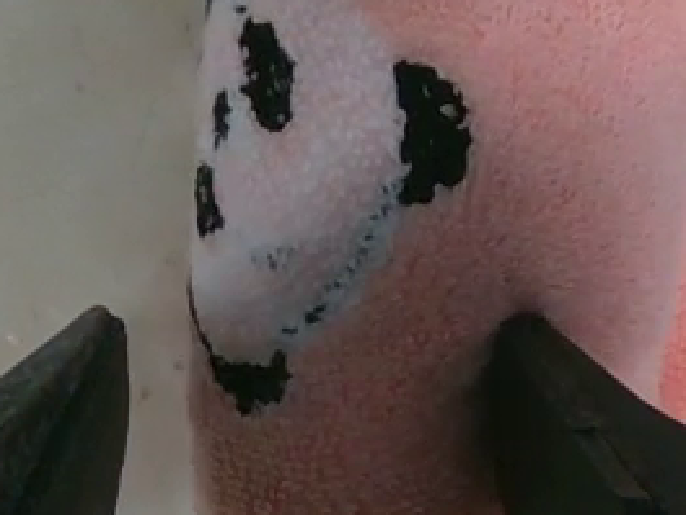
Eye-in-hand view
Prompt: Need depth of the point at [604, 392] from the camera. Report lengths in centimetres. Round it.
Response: 11cm

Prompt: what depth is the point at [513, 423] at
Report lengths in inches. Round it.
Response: 5in

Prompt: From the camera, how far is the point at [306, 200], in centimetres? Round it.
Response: 12cm

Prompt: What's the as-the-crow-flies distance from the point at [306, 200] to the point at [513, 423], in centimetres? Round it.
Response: 3cm

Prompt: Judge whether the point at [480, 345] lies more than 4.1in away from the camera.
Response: yes

